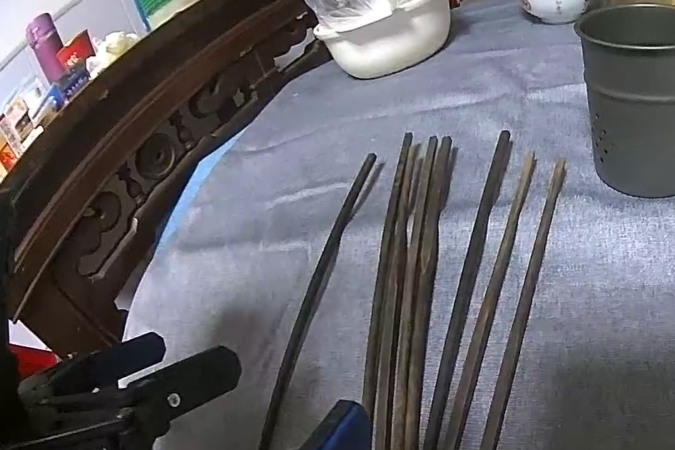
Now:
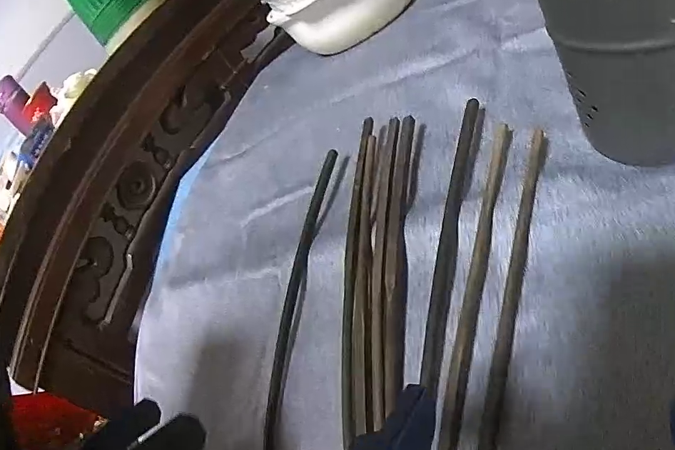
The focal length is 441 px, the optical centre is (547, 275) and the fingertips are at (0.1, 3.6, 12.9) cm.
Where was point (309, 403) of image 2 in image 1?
[329, 358]
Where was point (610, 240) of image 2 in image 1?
[613, 244]
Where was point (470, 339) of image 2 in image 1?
[493, 309]
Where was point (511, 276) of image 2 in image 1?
[532, 265]
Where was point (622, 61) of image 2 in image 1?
[640, 109]
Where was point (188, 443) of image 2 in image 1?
[225, 374]
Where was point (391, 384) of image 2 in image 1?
[418, 341]
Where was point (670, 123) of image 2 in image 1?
[668, 163]
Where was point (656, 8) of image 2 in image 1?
[670, 73]
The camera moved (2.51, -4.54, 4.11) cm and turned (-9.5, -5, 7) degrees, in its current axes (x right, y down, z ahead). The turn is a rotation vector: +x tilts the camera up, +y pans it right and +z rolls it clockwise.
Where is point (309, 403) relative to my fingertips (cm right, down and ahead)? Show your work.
In image 1: (329, 358)
Lens distortion: too large to triangulate
Depth ≈ 19.5 cm
Right of the camera ≈ -12.2 cm
Down from the camera ≈ 6.6 cm
Offset = (right, down, depth) - fingertips = (-12.2, 6.6, 19.5) - (0.1, 3.6, 12.9) = (-12.3, 3.0, 6.6) cm
Is that point where the fingertips would close? no
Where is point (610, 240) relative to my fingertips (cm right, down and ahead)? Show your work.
In image 1: (613, 244)
Lens distortion: small
Without the rotation = (613, 244) rotated by (9.5, 5, -7) degrees = (646, 157)
Parallax in y = 157 - 240 = -83 px
Pixels from centre = 157 - 275 = -118 px
Depth = (focal length · move down - pixels from centre · move ahead) / parallax = (441 · (-4.54) - (-118) · 4.11) / (-83) = (-2002.14 - (-484.98)) / (-83) = -1517.16 / (-83) = 18.3 cm
Right of the camera = (x - centre x) · depth / focal length = (610 - 547) · 18.3 / 441 = 2.6 cm
Down from the camera = (y - centre y) · depth / focal length = (240 - 275) · 18.3 / 441 = -1.5 cm
Offset = (right, down, depth) - fingertips = (2.6, -1.5, 18.3) - (0.1, 3.6, 12.9) = (2.5, -5.1, 5.4) cm
Is that point where the fingertips would close? no
